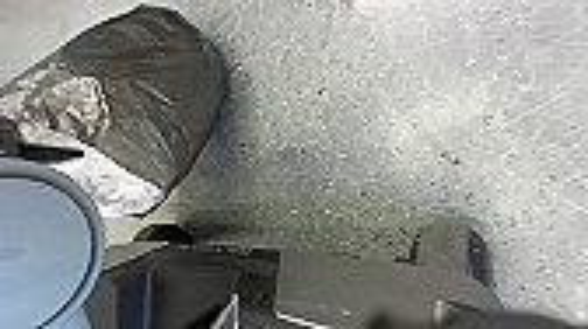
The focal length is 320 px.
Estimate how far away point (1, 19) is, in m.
1.241
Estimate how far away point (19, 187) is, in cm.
20.1
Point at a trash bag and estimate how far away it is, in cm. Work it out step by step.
Location: (117, 99)
Edge pixels: (71, 43), (190, 162)
Span in pixels = sqrt((190 - 71)**2 + (162 - 43)**2) = 168 px
Real span ~ 23.3 cm
Distance from the camera = focal length * real span / span in pixels = 320 * 23.3 / 168 = 44.4 cm
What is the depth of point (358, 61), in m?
0.480
